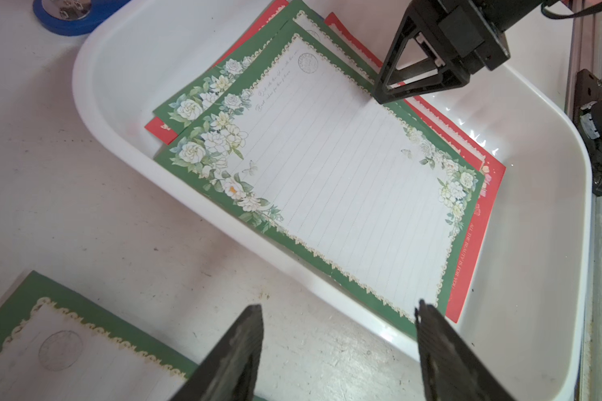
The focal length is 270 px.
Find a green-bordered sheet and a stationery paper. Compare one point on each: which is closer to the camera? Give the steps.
Green-bordered sheet: pixel (187, 104), depth ≈ 21.4 cm
Stationery paper: pixel (327, 167), depth ≈ 24.1 cm
Depths: 21.4 < 24.1
Closer to the camera: green-bordered sheet
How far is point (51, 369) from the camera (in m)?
0.151
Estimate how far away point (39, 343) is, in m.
0.153
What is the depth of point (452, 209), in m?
0.269
